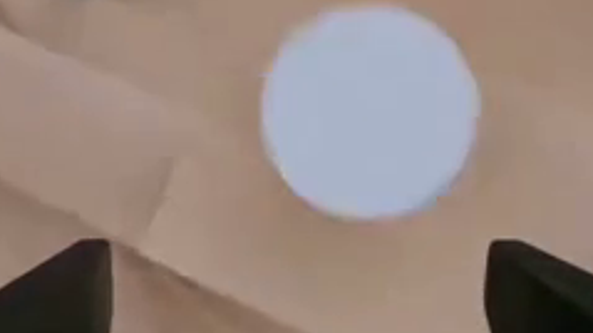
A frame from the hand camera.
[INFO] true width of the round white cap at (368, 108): 4 cm
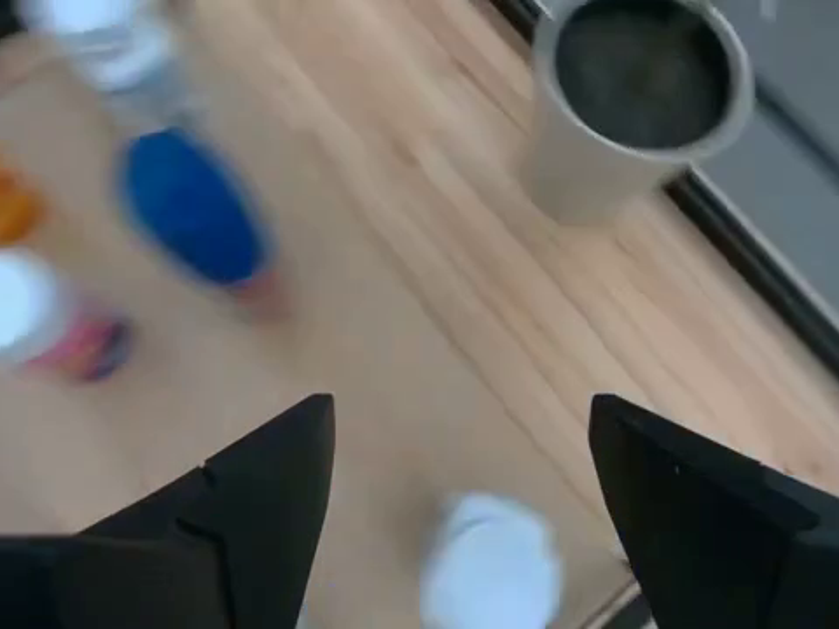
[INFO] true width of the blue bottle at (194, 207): 3 cm
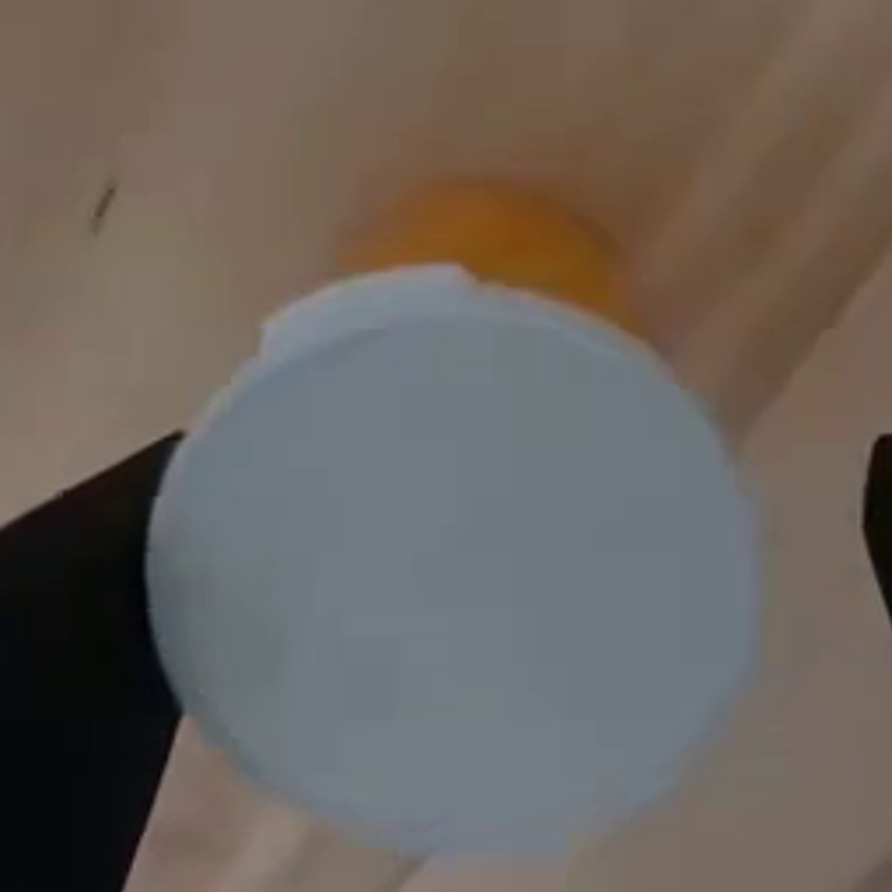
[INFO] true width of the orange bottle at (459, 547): 4 cm
